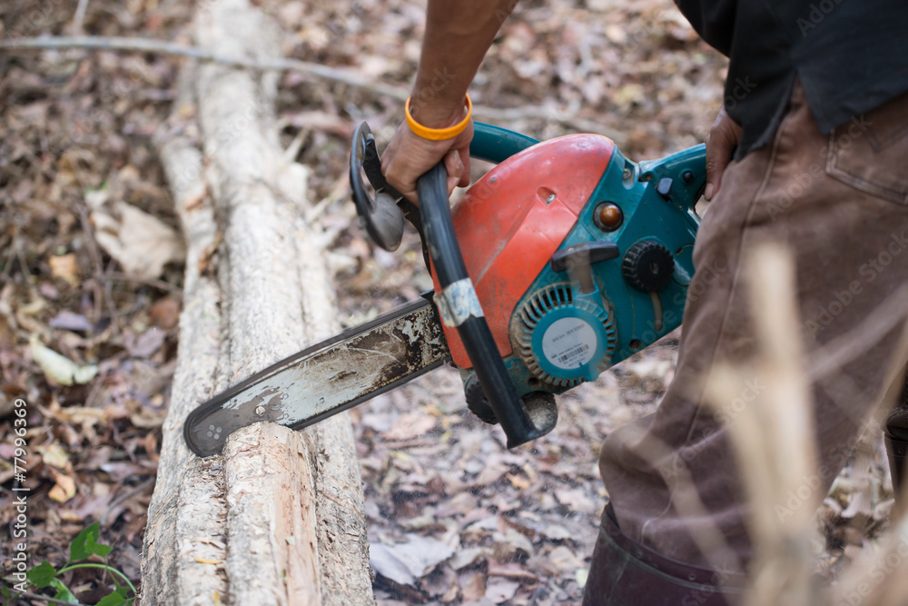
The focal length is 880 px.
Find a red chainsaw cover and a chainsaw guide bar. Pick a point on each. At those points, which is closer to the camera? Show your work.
Red chainsaw cover: at (521, 223), depth ≈ 79.9 cm
Chainsaw guide bar: at (325, 377), depth ≈ 88.7 cm
Comparison: 79.9 < 88.7
Closer to the camera: red chainsaw cover
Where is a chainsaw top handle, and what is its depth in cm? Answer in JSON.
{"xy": [470, 312], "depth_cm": 73.4}
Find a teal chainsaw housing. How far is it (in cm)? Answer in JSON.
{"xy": [584, 263], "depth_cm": 79.2}
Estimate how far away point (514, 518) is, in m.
1.079
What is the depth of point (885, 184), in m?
0.607
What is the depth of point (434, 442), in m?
1.199
